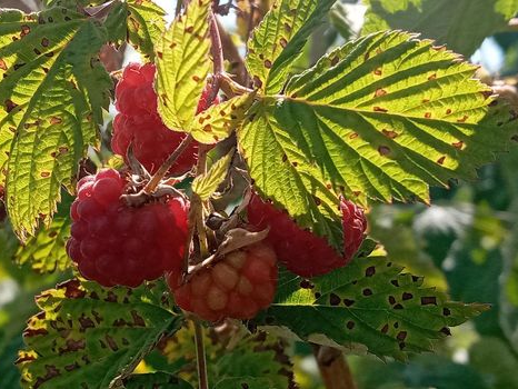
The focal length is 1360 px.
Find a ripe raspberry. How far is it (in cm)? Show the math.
Position in the image: (123, 233)
Edge pixels: (70, 212), (182, 256)
Size in the image = sqrt((182 - 70)^2 + (256 - 212)^2) = 120 px
Physical size ≈ 2.0 cm
Depth = focal length * physical size / size in the image = 1360 * 2.0 / 120 = 22.7 cm
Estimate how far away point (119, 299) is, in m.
0.27
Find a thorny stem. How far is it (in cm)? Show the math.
Position in the image: (167, 165)
Edge pixels: (146, 192), (190, 135)
Size in the image = sqrt((190 - 146)^2 + (192 - 135)^2) = 72 px
Physical size ≈ 1.2 cm
Depth = focal length * physical size / size in the image = 1360 * 1.2 / 72 = 22.7 cm
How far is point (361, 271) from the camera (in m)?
0.25
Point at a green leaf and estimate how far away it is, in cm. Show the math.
Position in the image: (22, 106)
Edge pixels: (16, 232), (31, 15)
Size in the image = sqrt((31 - 16)^2 + (232 - 15)^2) = 218 px
Physical size ≈ 3.8 cm
Depth = focal length * physical size / size in the image = 1360 * 3.8 / 218 = 23.7 cm
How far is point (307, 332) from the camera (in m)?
0.24
